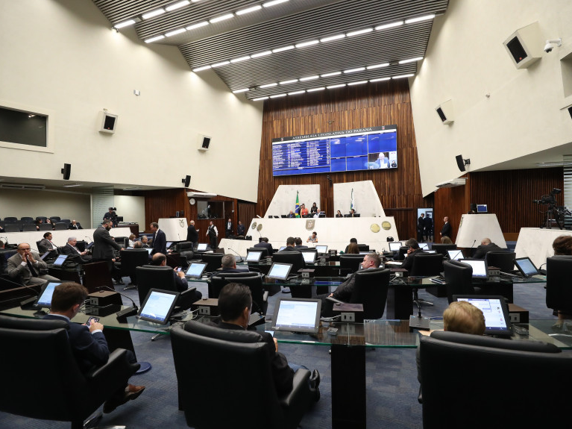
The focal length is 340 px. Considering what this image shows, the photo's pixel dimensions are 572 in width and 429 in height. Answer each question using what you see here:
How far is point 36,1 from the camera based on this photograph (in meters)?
9.93

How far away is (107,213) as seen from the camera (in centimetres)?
1297

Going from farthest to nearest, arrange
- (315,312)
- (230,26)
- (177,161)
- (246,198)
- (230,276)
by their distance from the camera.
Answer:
(246,198) → (177,161) → (230,26) → (230,276) → (315,312)

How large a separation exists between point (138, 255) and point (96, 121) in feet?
24.0

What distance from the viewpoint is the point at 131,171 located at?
1275 cm

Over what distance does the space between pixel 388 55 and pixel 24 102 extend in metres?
13.1

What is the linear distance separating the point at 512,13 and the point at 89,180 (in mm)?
12844

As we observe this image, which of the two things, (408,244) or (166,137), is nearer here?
(408,244)

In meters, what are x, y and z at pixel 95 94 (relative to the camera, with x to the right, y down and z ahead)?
(-6.39, -4.03, 11.52)

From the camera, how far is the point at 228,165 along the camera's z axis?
17124mm

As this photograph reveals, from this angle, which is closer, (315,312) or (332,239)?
(315,312)

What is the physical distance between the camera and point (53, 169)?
10607 millimetres

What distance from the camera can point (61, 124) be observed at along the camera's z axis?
10727 mm

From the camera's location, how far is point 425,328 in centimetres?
230

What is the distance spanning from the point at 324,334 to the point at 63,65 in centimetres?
1225

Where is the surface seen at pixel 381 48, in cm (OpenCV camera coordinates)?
(392, -681, 1372)

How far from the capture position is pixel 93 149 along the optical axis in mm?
11556

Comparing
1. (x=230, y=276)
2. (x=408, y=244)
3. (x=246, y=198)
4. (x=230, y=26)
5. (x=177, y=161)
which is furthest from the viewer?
(x=246, y=198)

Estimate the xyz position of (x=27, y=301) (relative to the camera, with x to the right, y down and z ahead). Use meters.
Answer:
(-2.56, 0.87, 3.43)

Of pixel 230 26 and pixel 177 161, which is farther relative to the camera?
pixel 177 161

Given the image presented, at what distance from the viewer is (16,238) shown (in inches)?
373

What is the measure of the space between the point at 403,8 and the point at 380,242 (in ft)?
26.4

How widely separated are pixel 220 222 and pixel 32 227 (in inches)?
313
